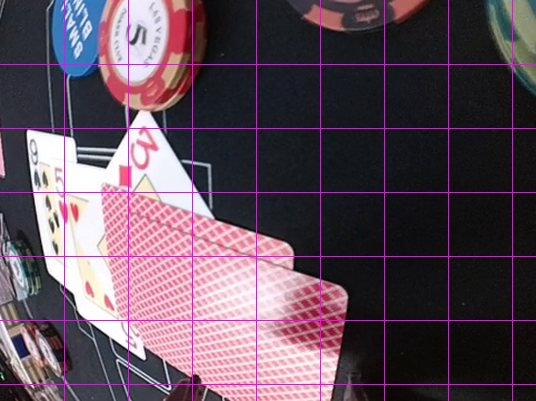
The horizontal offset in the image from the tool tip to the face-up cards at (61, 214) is 11 centimeters left.
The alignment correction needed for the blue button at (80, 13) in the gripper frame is 7 centimeters left and 10 centimeters up.
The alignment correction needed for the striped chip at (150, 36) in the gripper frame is 3 centimeters left and 9 centimeters up.
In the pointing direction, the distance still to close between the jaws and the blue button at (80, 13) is 8 centimeters.
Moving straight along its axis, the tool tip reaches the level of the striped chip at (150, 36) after 3 centimeters.
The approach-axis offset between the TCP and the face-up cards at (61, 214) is 9 centimeters.
